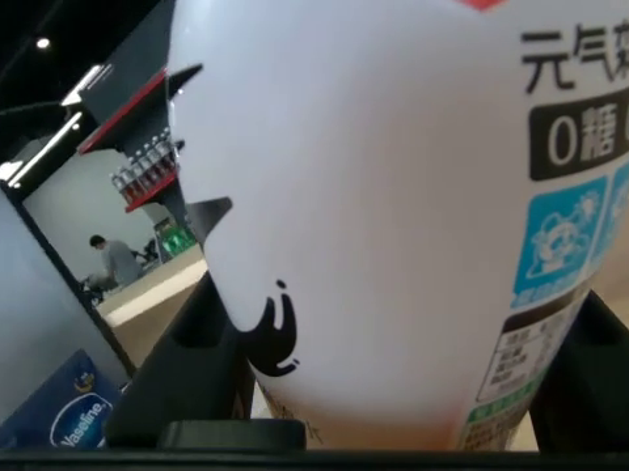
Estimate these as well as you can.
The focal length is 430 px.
The spot at <203, 386> and the spot at <96, 398>: which of them is farther from the lens?

the spot at <96, 398>

From this vantage point, how far off is the spot at <63, 325>, in inches? A rough figure will do.

22 inches

Estimate the real-world distance between the spot at <203, 386> and the spot at <63, 325>. (in inches) A rough figure will do.

22 inches

